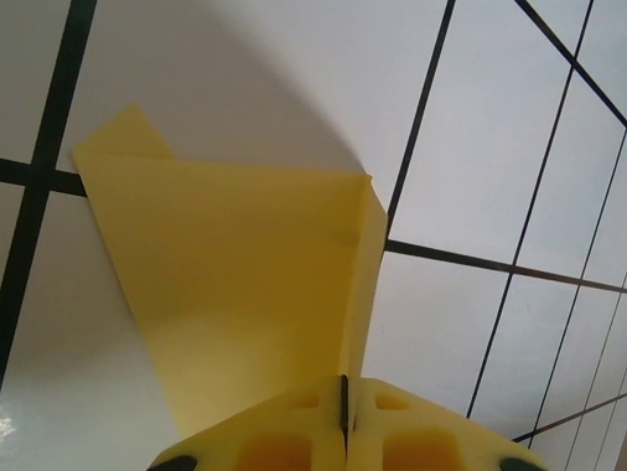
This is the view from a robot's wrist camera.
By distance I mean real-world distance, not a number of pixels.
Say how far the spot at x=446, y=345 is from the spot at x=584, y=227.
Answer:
13.8 cm
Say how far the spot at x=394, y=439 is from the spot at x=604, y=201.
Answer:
28.1 cm
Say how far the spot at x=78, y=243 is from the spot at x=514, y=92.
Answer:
16.7 cm
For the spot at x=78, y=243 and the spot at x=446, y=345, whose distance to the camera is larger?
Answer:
The spot at x=446, y=345
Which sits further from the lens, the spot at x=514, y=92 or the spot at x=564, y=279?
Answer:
The spot at x=564, y=279
